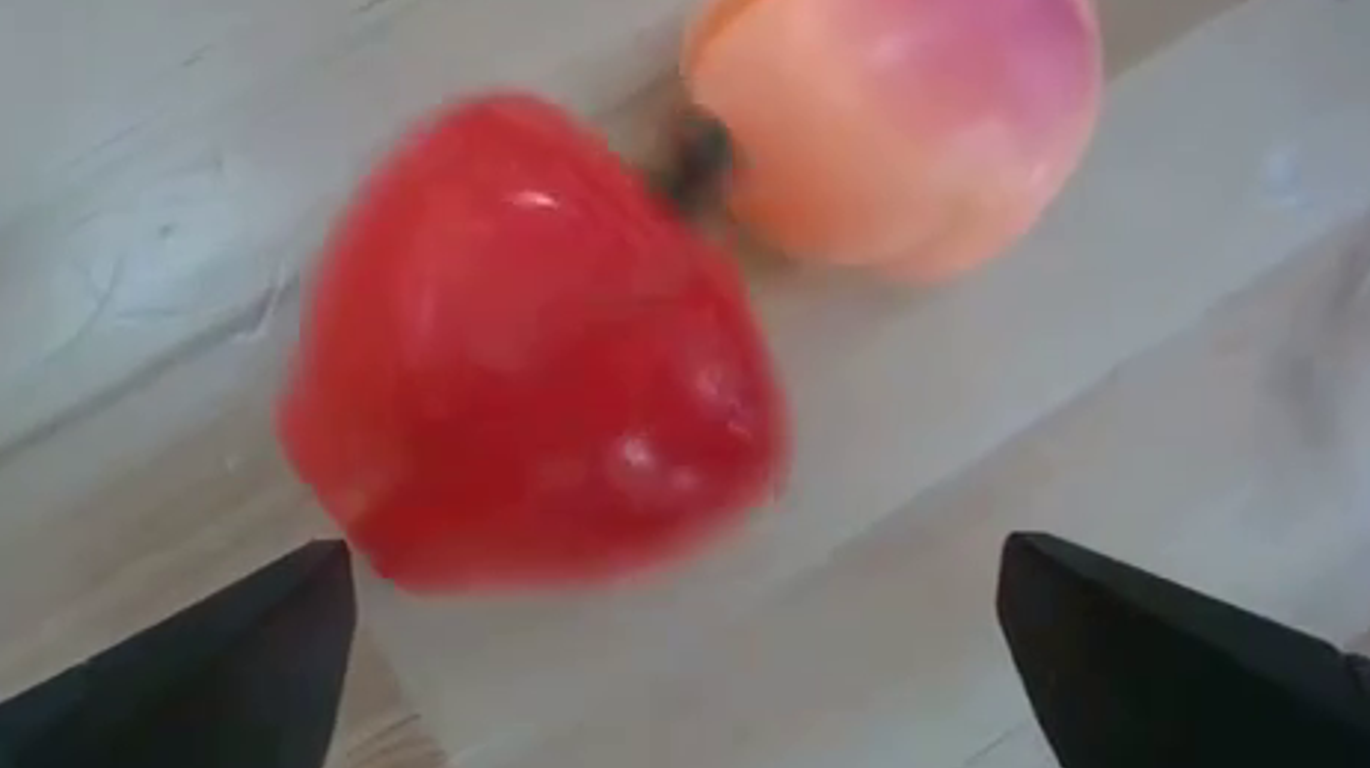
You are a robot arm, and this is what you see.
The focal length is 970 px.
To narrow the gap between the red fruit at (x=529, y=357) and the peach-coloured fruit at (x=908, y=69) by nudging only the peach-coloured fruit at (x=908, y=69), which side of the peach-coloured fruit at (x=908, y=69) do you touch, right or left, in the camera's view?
right
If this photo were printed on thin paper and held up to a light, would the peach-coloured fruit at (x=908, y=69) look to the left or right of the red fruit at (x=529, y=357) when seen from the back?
left
